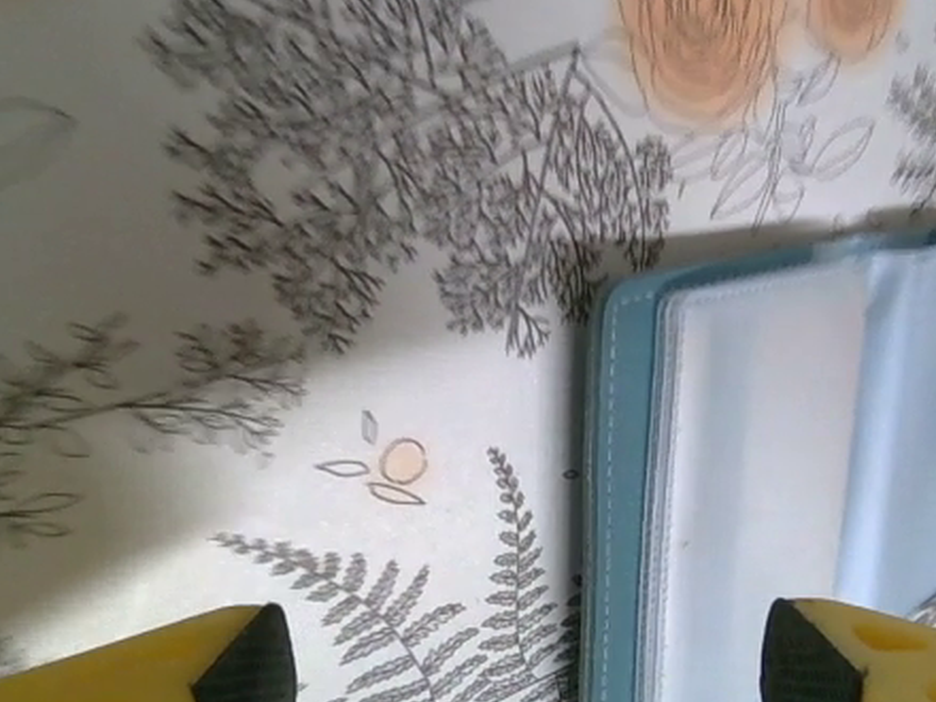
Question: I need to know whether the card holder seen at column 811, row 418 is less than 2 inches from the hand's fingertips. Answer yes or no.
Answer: No

